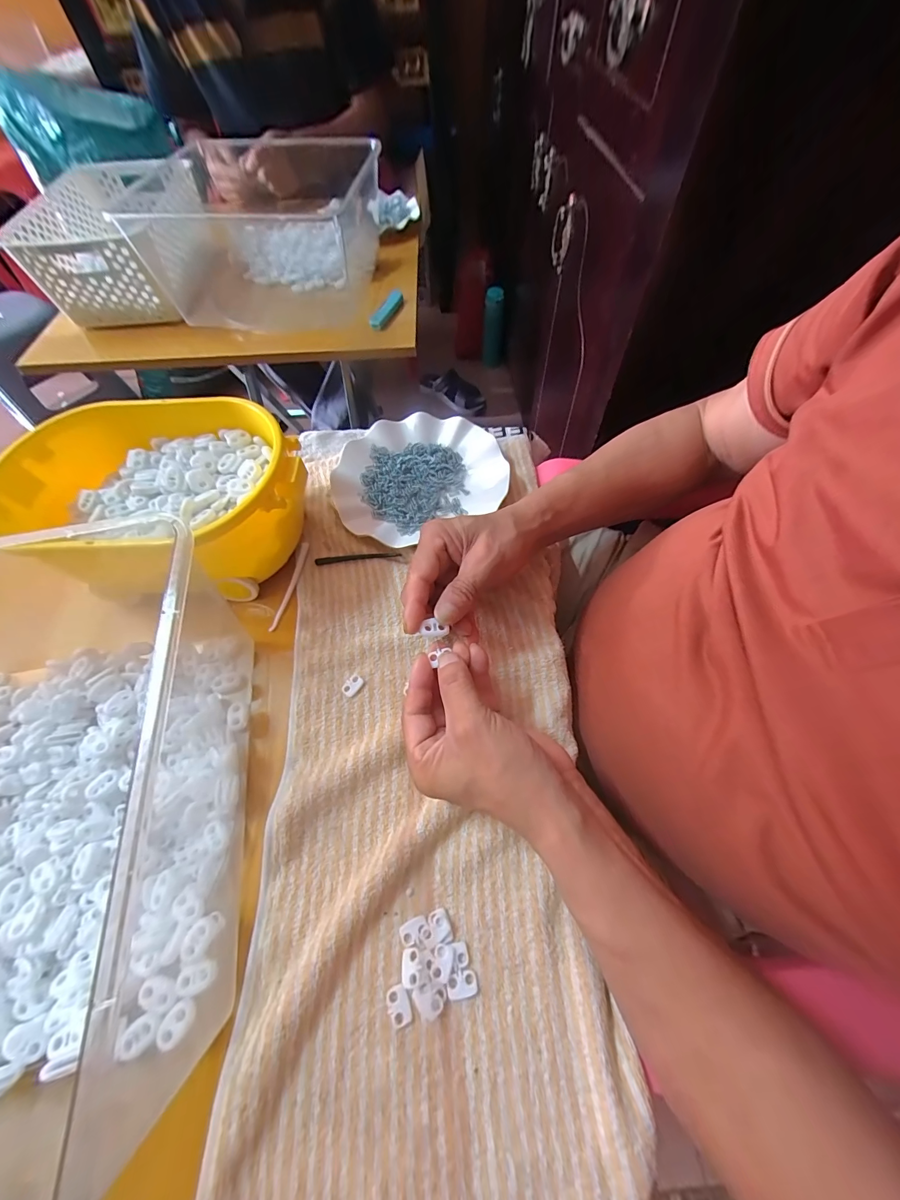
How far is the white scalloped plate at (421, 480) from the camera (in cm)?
42.7
